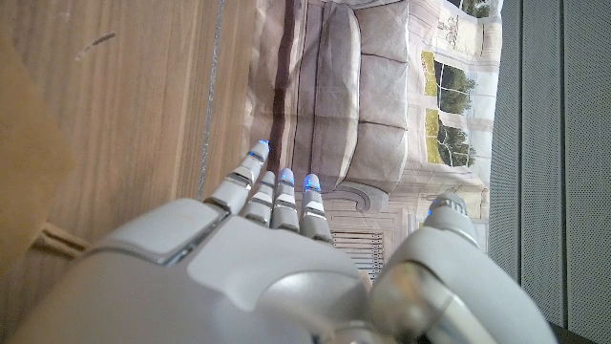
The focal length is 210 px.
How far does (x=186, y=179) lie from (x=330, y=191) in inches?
15.03

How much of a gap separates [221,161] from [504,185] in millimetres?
1507

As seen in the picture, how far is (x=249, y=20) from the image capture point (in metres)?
0.542

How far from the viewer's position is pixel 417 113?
0.608 m

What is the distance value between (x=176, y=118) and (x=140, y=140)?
6.2 centimetres

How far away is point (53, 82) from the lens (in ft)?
0.371

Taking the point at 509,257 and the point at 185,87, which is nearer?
the point at 185,87

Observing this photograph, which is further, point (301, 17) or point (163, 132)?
point (301, 17)

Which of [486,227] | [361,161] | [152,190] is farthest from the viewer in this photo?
[486,227]

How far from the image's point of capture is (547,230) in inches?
42.78

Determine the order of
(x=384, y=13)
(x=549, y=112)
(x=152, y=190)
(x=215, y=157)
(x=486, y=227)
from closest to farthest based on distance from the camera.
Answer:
(x=152, y=190) → (x=215, y=157) → (x=384, y=13) → (x=486, y=227) → (x=549, y=112)

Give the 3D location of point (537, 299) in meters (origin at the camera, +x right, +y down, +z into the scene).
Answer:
(1.172, 0.570, 1.101)

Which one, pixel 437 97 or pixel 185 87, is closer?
pixel 185 87

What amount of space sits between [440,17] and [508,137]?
94.0 cm

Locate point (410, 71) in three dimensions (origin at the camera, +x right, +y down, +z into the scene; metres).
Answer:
(0.296, -0.291, 0.621)

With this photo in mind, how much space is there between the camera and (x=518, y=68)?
1257 millimetres

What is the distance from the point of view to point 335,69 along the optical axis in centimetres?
58.4

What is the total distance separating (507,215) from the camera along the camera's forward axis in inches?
47.35

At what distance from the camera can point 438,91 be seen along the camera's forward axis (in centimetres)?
67.1

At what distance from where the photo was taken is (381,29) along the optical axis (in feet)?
2.001

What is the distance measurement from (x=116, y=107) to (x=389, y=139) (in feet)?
1.806

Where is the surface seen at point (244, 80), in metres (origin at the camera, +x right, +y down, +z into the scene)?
(-0.165, -0.234, 0.549)

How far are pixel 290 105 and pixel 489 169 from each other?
0.674 meters
